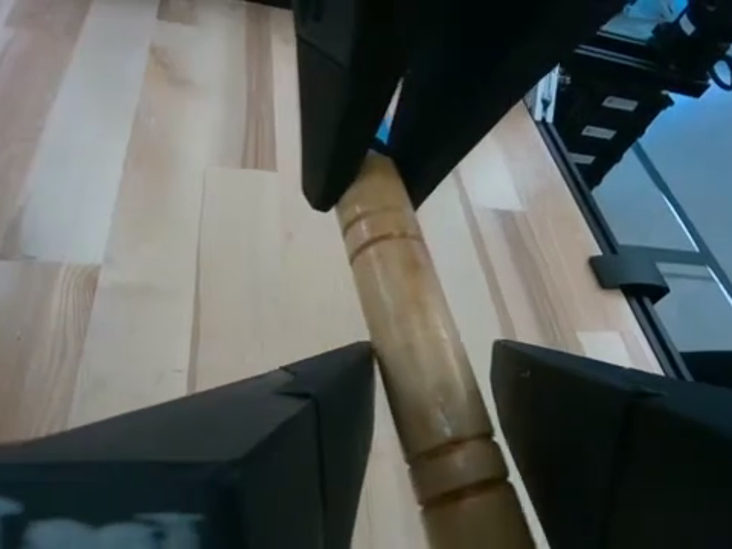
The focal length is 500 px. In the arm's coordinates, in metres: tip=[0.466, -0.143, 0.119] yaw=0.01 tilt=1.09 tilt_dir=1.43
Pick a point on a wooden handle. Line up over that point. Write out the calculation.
Wooden handle: pixel (453, 456)
Going straight down, the gripper lands at: (436, 365)
Error right in the picture ~ -0.003 m
Error up in the picture ~ -0.026 m
Picture right, in the arm's axes = (cos(yaw), sin(yaw)) = (cos(0.01), sin(0.01)) = (1.000, 0.010)
Picture up, in the arm's axes = (-sin(yaw), cos(yaw)) = (-0.010, 1.000)
Move = error right * picture right + error up * picture up = -0.003 * (1.000, 0.010) + (-0.026) * (-0.010, 1.000) = (-0.003, -0.026) m
New position = tip + move = (0.466, -0.143) + (-0.003, -0.026) = (0.463, -0.169) m
Distance to move = sqrt((-0.003)**2 + (-0.026)**2) = 0.026 m
Lined up to begin with (within 0.02 m)? 0.026 >= 0.02, so no
